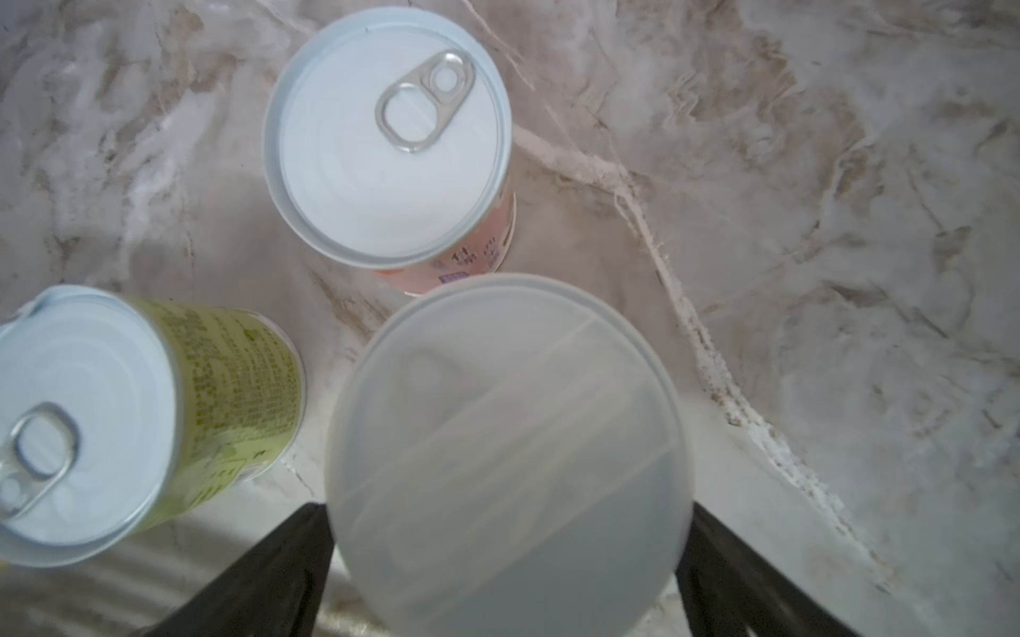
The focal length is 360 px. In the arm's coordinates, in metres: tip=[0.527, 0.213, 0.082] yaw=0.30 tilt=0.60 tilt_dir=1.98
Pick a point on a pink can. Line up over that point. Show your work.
Pink can: at (387, 137)
Spot straight below the gripper: (515, 462)
Offset right in the image ≈ -0.036 m
Offset up in the image ≈ 0.101 m
Image right, in the arm's axes = (cos(yaw), sin(yaw)) = (cos(0.30), sin(0.30)) = (0.955, 0.296)
Image up, in the arm's axes = (-sin(yaw), cos(yaw)) = (-0.296, 0.955)
Move = offset right * image right + offset up * image up = -0.036 * (0.955, 0.296) + 0.101 * (-0.296, 0.955) = (-0.064, 0.086) m
Goal = tip + move = (0.527, 0.213) + (-0.064, 0.086) = (0.463, 0.299) m
Distance to move = sqrt((-0.064)^2 + 0.086^2) = 0.107 m
Already lined up (within 0.02 m)? 0.107 >= 0.02, so no
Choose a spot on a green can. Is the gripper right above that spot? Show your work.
Green can: at (110, 419)
Spot straight below the gripper: (515, 462)
Offset right in the image ≈ -0.115 m
Offset up in the image ≈ 0.023 m
Image right, in the arm's axes = (cos(yaw), sin(yaw)) = (cos(0.30), sin(0.30)) = (0.955, 0.296)
Image up, in the arm's axes = (-sin(yaw), cos(yaw)) = (-0.296, 0.955)
Move = offset right * image right + offset up * image up = -0.115 * (0.955, 0.296) + 0.023 * (-0.296, 0.955) = (-0.117, -0.012) m
Goal = tip + move = (0.527, 0.213) + (-0.117, -0.012) = (0.410, 0.201) m
Distance to move = sqrt((-0.117)^2 + (-0.012)^2) = 0.118 m
Lined up (within 0.02 m)? 0.118 >= 0.02, so no
